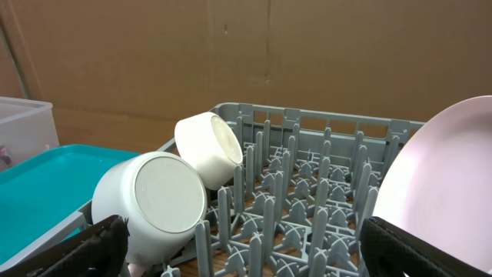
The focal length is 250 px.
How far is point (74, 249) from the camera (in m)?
0.066
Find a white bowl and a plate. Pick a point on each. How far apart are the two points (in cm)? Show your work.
White bowl: at (149, 191), depth: about 23.8 cm
Plate: at (434, 198), depth: about 24.6 cm
Gap across the image: about 28.1 cm
Depth gap = 24.6 - 23.8 = 0.8 cm
Total distance = sqrt(gap across the image^2 + depth gap^2) = sqrt(28.1^2 + 0.8^2) = 28.1 cm
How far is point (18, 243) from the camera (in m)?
0.314
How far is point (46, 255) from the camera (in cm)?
6.2
